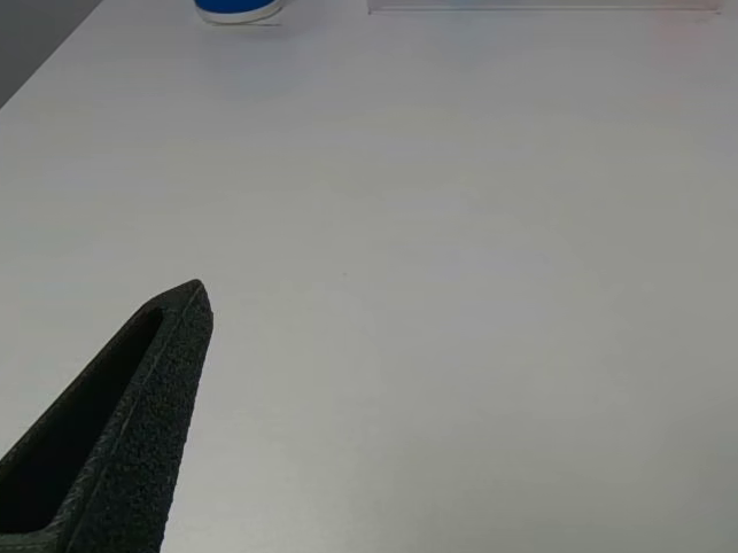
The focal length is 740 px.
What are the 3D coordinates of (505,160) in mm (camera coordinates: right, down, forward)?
(70, -59, 376)

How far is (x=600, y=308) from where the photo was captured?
29.1cm

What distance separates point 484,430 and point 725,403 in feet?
0.286

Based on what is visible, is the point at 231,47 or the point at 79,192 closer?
the point at 79,192

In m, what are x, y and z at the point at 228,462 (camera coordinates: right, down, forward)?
(-0.047, 0.064, 0.257)

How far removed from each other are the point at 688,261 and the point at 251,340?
0.610 ft

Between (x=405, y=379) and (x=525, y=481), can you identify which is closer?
(x=525, y=481)

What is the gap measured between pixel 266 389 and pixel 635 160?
0.218 m

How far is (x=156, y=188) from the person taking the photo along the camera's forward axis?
38.6 centimetres

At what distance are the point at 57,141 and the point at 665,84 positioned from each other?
343mm

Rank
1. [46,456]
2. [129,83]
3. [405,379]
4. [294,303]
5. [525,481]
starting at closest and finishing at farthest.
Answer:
[46,456], [525,481], [405,379], [294,303], [129,83]

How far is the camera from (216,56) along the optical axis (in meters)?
0.497

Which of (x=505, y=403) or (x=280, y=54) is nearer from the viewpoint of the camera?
(x=505, y=403)

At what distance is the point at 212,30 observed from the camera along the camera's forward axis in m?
0.529

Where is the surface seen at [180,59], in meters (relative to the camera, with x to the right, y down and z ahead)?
(-0.118, -0.138, 0.498)

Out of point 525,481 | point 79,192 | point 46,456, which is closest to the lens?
point 46,456

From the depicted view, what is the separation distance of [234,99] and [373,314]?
204 mm

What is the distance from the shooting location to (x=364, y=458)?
25.2cm

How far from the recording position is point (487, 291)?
305 mm

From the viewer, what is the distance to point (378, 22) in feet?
1.691

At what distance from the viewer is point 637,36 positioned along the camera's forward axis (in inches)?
18.50

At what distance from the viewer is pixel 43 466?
0.284 ft

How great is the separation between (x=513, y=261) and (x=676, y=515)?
0.132 m
